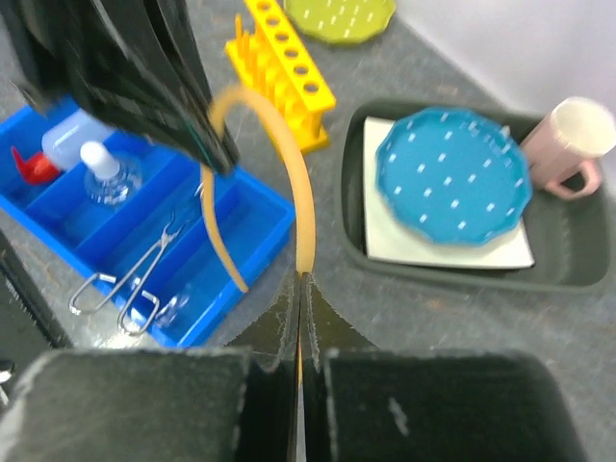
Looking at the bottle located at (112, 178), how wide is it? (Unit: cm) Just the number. 6.5
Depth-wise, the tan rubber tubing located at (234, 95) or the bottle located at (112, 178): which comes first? tan rubber tubing
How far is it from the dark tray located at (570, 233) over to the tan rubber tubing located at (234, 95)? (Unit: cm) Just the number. 52.8
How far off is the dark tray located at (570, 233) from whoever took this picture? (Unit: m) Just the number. 0.517
